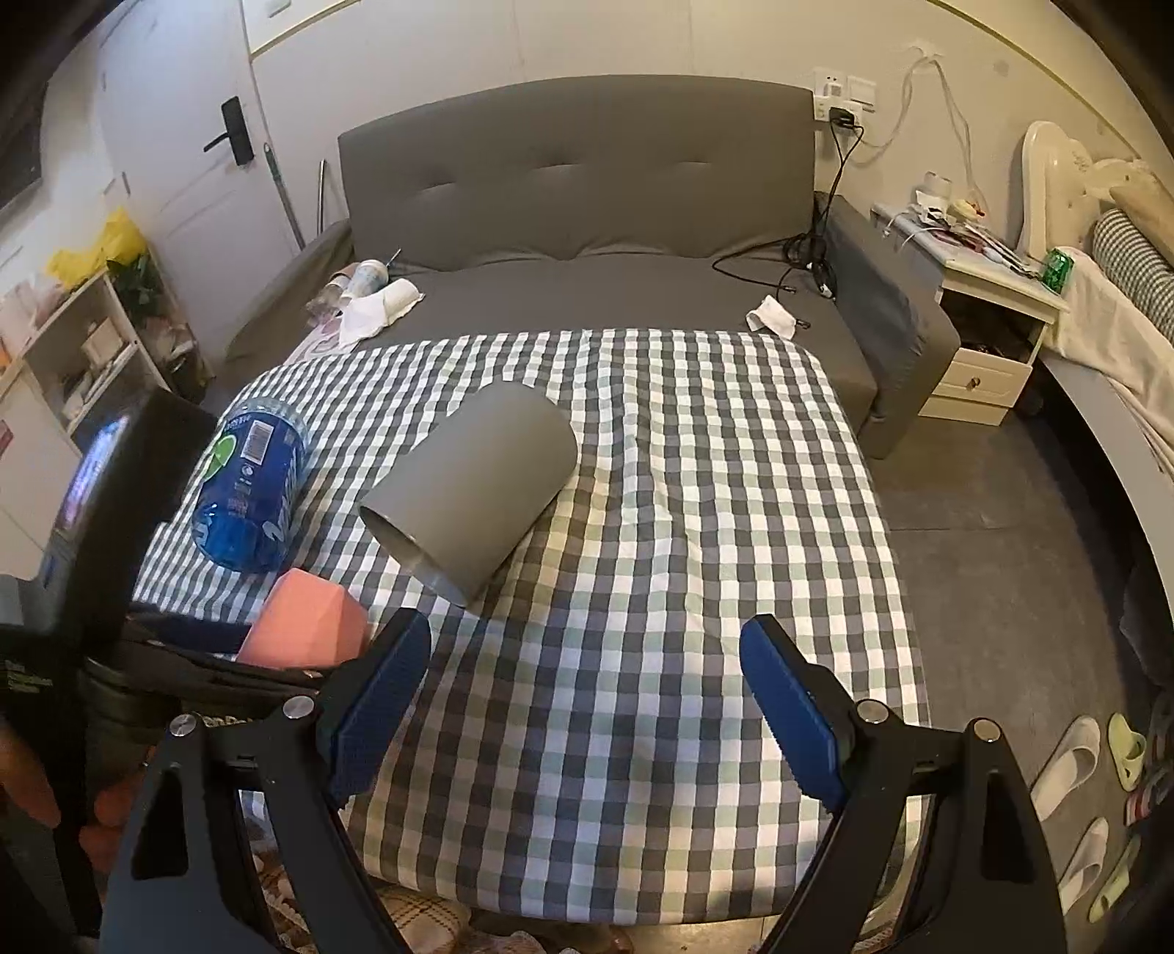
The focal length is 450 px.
To slide the blue plastic bottle at x=246, y=489 horizontally in the image until it touches the grey cup at x=470, y=489, which way does the blue plastic bottle at x=246, y=489 move, left or right?
a) left
b) right
b
Scanning the photo from its left edge to its right, does the centre come after or before the blue plastic bottle at x=246, y=489?
a) after
b) before
a
